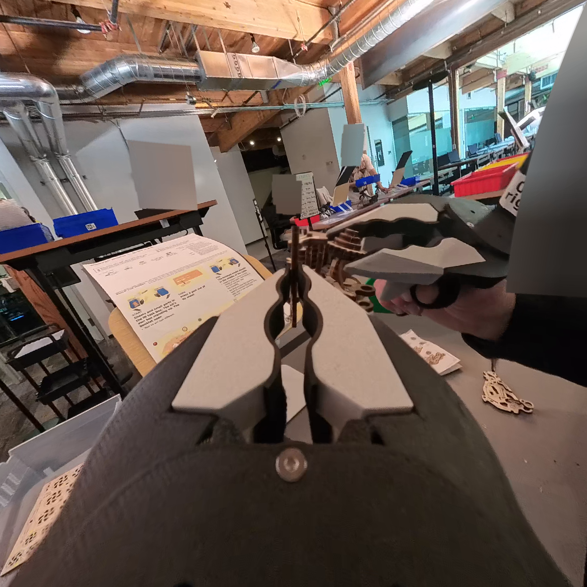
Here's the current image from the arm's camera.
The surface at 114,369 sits 2.53 metres from the camera.
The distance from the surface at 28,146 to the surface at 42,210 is 0.73 metres.
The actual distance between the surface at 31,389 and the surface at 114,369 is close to 1.05 metres.
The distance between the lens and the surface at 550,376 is 0.43 metres.
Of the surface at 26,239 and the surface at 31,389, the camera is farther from the surface at 31,389.
